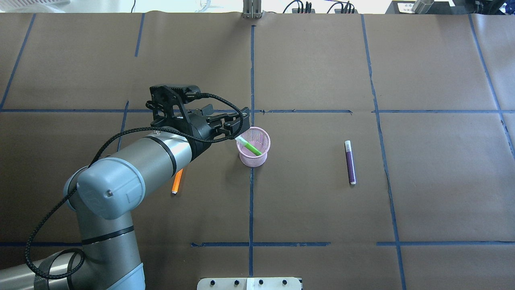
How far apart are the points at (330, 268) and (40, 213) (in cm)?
80.1
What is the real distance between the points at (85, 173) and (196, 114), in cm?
20.2
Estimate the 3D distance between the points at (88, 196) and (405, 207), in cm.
77.2
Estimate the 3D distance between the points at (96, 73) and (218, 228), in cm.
65.9
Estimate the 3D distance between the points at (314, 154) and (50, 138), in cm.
80.1
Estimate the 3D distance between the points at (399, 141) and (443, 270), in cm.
36.5
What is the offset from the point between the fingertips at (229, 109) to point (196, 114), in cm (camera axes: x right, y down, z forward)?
-4.5, 2.3, -11.3
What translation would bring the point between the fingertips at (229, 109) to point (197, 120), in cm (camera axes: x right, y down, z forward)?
-4.1, 3.4, -12.4
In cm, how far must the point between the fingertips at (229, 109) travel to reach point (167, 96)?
18.5
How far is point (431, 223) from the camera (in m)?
0.78
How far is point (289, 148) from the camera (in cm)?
85.6
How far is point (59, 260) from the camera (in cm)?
42.6
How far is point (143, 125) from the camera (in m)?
0.88
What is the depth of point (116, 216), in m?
0.36
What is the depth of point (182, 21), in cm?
102.4
